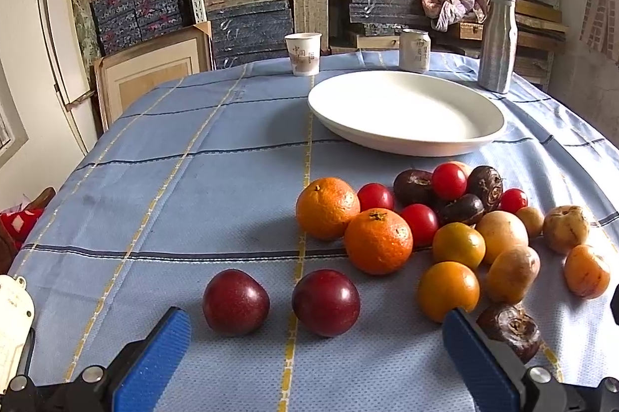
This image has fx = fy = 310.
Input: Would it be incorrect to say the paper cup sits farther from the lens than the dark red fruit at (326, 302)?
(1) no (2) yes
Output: 1
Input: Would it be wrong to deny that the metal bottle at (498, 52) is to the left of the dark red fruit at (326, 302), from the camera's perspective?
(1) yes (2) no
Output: 2
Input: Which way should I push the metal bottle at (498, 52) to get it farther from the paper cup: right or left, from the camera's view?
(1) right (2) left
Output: 1
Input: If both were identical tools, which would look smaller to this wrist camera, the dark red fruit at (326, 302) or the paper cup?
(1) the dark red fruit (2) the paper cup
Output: 2
